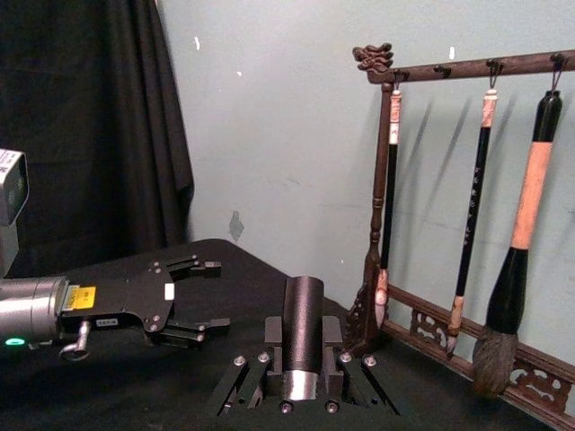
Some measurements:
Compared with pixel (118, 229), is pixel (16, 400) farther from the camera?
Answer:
no
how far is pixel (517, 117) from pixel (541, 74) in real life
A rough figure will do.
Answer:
My estimate is 0.04 m.
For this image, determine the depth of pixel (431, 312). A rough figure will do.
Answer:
0.36 m.
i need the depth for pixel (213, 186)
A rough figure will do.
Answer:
Its depth is about 0.87 m.
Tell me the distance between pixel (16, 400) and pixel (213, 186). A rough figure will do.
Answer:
Roughly 0.57 m.
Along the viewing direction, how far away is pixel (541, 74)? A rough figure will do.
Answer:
It's roughly 0.30 m from the lens.
